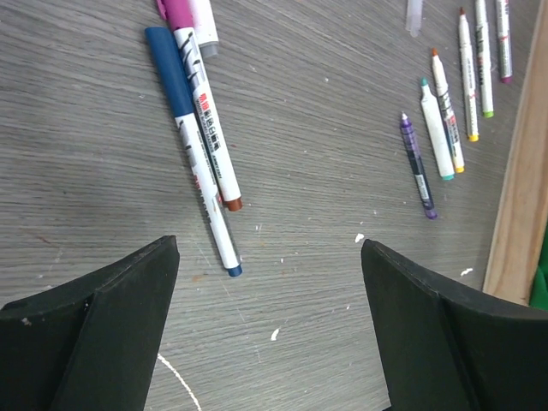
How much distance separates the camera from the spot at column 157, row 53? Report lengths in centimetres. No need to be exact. approx. 16 cm
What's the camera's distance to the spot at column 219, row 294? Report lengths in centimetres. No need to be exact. approx. 21 cm
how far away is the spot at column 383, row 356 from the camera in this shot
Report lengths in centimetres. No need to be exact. approx. 12 cm
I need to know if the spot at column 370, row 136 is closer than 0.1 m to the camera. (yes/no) no
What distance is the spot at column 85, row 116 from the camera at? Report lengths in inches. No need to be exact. approx. 6 in
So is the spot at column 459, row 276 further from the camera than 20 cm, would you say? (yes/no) yes
